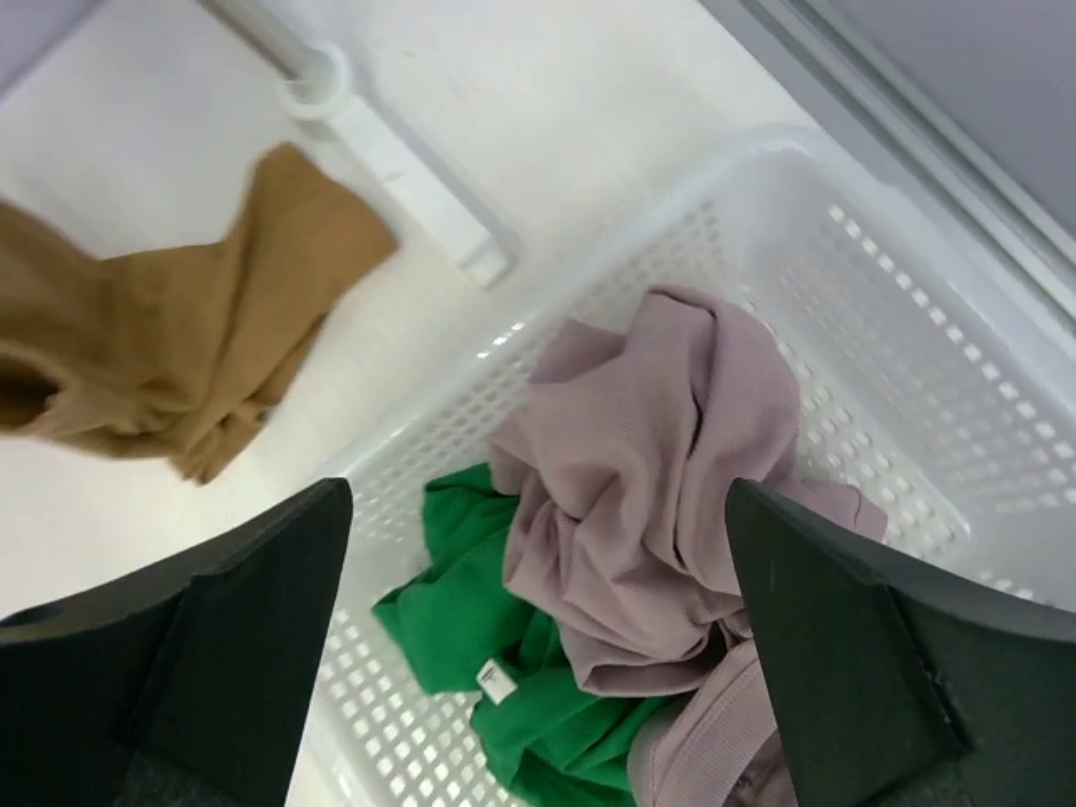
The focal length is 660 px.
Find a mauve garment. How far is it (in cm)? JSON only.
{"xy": [629, 444], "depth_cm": 25.1}
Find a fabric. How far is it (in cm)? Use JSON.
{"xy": [147, 353], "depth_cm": 41.1}
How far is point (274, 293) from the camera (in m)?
0.426
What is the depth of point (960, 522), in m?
0.342
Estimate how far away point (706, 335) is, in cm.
26.8
